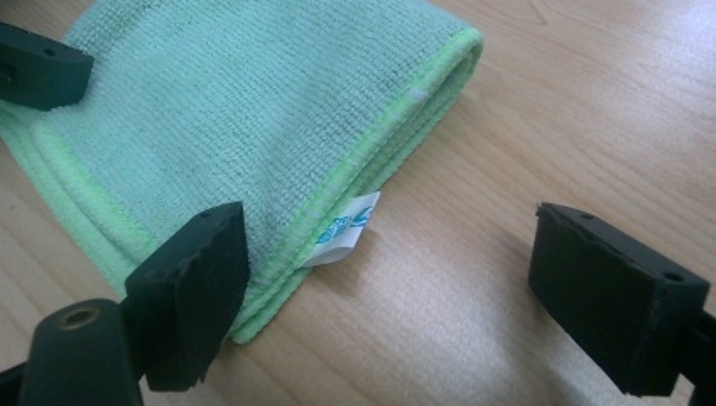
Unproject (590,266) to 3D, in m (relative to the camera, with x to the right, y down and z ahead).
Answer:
(0.044, 0.012, 0.070)

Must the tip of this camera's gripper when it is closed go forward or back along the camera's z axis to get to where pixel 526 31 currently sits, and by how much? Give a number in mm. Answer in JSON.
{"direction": "forward", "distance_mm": 35}

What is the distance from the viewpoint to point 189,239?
7.0 cm

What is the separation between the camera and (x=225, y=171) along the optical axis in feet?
0.313

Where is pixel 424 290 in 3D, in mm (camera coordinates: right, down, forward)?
(18, 24, 101)

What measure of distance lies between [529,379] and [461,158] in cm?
6.6

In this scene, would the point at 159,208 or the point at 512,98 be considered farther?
the point at 512,98

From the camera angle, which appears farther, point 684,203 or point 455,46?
point 684,203

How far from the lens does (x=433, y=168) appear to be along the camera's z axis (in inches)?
4.67

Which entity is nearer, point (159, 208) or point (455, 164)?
point (159, 208)

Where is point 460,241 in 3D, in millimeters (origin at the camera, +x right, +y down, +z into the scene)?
(30, 11, 107)

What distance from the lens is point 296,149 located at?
92 mm

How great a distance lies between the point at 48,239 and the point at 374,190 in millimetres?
101

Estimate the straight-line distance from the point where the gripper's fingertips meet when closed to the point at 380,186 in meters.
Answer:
0.012

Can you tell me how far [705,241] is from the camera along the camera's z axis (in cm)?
10.4

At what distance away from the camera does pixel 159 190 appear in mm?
98

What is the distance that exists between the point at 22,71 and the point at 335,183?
0.368ft

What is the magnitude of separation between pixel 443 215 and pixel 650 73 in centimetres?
10.0

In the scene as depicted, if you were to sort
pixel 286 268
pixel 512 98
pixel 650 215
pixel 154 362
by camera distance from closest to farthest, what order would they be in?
pixel 154 362 → pixel 286 268 → pixel 650 215 → pixel 512 98

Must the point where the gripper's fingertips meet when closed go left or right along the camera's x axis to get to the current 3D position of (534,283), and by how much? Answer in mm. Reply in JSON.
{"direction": "right", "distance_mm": 38}

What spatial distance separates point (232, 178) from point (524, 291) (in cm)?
8.4

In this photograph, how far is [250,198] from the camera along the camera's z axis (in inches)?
3.61

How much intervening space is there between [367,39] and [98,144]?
0.084 meters

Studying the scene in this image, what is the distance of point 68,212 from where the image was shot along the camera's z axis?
109 mm

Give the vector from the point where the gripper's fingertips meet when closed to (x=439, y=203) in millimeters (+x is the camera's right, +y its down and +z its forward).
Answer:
(16, -6, 0)

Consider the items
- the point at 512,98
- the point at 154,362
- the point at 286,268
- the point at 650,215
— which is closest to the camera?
the point at 154,362

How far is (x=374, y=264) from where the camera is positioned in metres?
0.105
